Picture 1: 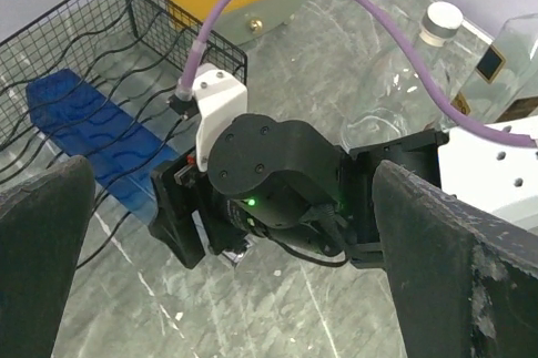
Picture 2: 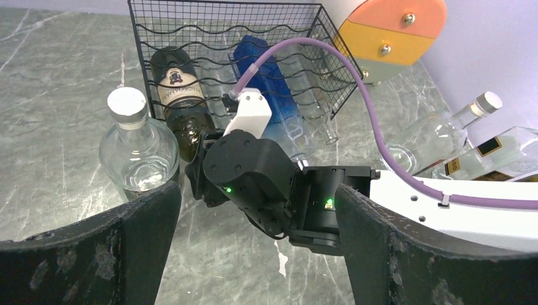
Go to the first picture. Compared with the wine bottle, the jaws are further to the left in the image.
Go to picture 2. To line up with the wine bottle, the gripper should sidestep left.
